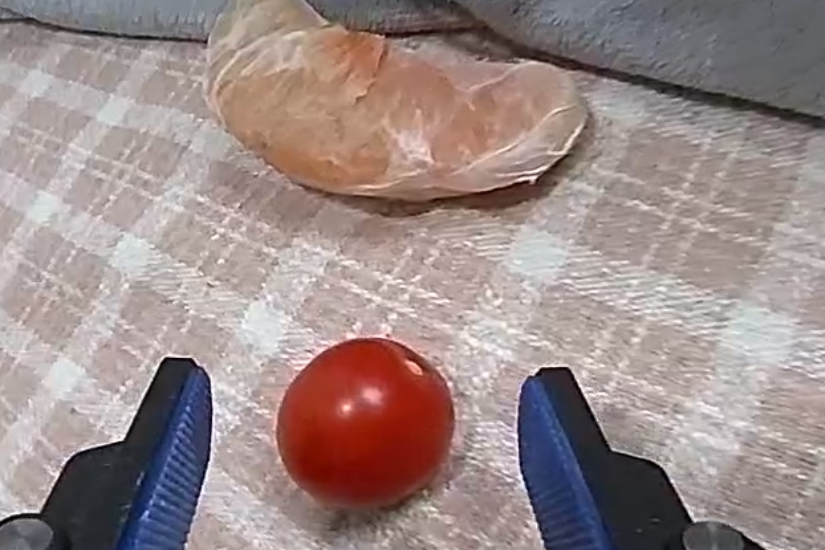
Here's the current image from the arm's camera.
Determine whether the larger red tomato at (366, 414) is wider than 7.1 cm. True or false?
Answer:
False.
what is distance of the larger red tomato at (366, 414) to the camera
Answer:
~13.5 cm.
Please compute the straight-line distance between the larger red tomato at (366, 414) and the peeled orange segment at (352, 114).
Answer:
~6.5 cm.
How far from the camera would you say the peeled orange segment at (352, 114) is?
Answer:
~17.2 cm.
